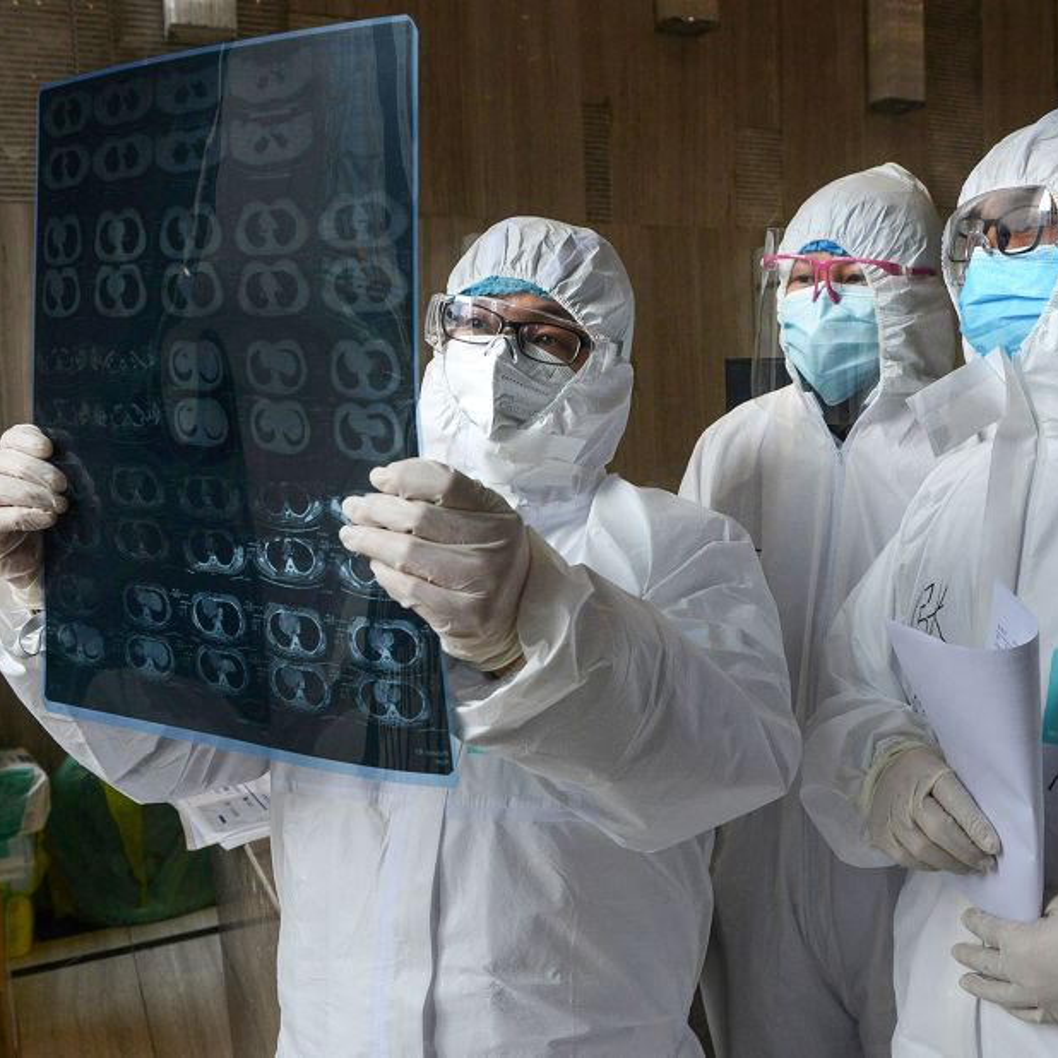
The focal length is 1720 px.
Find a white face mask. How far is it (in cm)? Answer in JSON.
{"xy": [500, 382], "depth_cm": 148.7}
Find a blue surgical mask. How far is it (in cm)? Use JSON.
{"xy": [831, 341], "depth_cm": 202.8}
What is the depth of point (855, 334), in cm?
203.4
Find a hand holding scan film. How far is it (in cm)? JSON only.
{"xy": [231, 399], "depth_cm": 115.1}
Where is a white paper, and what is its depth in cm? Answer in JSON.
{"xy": [990, 742], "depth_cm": 125.1}
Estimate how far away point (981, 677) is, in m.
1.208
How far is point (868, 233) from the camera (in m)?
2.065
